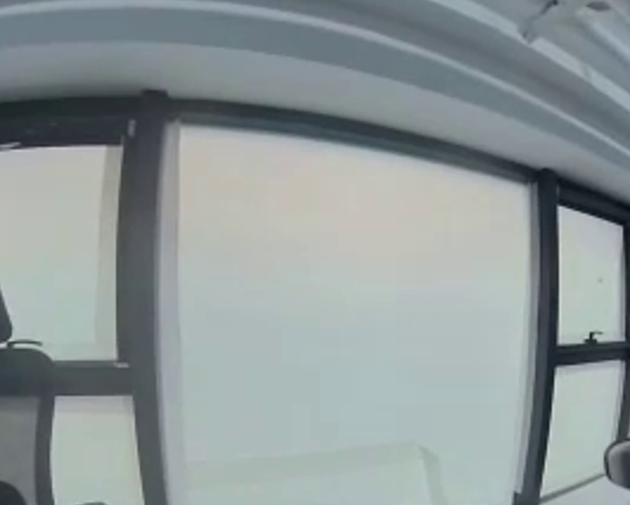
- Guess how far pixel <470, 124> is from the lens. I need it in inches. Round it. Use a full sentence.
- The distance between the lens and pixel <470, 124> is 50 in.
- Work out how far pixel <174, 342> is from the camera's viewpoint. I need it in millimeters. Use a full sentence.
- From the lens, pixel <174, 342> is about 1075 mm away.
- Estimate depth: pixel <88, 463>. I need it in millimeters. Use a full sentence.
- Pixel <88, 463> is at a depth of 920 mm.
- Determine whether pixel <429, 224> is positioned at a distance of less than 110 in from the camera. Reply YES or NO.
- YES
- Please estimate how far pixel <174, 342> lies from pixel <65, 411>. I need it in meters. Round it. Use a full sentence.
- The vector from pixel <174, 342> to pixel <65, 411> has a length of 0.43 m.
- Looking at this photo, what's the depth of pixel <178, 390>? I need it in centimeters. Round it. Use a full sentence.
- Pixel <178, 390> lies at roughly 106 cm from the camera.
